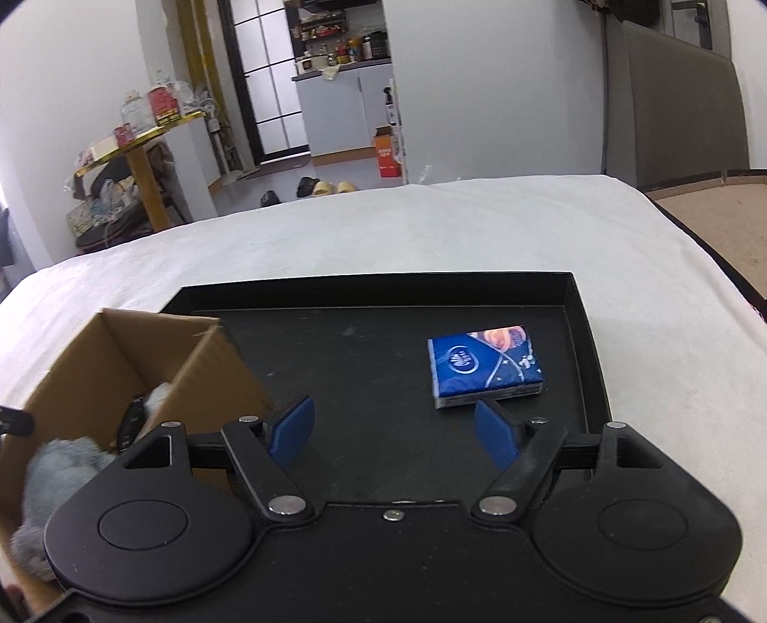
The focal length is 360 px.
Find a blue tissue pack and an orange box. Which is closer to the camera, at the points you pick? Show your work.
Blue tissue pack: pixel (487, 367), depth ≈ 21.9 cm
Orange box: pixel (387, 156), depth ≈ 191.5 cm
Comparison: 21.9 < 191.5
Closer: blue tissue pack
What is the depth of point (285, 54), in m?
2.28
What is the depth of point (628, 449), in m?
0.07
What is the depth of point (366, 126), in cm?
229.6
